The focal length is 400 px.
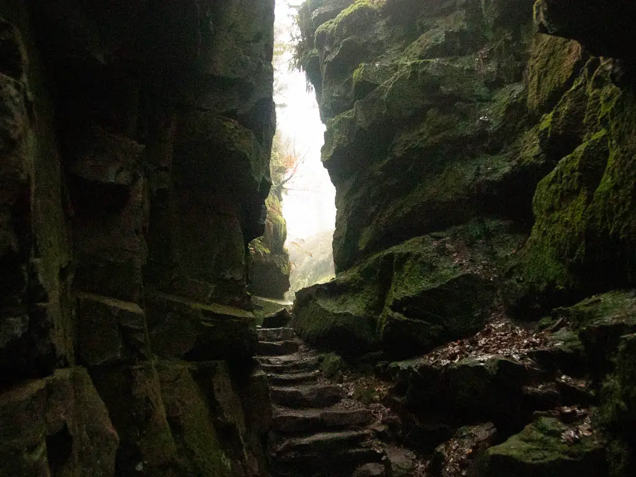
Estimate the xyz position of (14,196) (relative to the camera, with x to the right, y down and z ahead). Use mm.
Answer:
(-2396, -331, 3156)

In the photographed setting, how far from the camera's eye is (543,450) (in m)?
5.33

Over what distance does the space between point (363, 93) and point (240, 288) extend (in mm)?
9179

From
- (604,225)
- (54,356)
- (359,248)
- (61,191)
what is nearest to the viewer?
(54,356)

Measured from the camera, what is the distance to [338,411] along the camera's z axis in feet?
28.8

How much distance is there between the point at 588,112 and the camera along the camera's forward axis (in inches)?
316

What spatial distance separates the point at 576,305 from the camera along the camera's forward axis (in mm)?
6820

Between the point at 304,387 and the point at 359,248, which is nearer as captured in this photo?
the point at 304,387

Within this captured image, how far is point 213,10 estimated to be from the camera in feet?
28.8

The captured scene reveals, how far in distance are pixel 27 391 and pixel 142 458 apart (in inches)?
79.8

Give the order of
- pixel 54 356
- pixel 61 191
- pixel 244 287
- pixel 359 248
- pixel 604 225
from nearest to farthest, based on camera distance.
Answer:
pixel 54 356 < pixel 61 191 < pixel 604 225 < pixel 244 287 < pixel 359 248

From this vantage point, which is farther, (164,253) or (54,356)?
(164,253)

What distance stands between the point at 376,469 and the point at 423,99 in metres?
10.3

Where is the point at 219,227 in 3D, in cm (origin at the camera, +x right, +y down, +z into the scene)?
(-214, -24, 867)

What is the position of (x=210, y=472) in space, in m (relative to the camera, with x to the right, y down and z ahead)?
(-1.50, 3.26, 5.55)

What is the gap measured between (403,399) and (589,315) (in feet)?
13.0

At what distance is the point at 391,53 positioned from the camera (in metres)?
15.0

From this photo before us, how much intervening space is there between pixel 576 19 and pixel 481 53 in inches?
333

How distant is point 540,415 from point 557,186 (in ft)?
14.9

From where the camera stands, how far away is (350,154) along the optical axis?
14.6 meters

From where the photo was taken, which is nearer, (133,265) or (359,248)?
(133,265)

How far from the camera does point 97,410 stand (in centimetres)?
445

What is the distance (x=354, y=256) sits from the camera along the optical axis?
45.5 ft
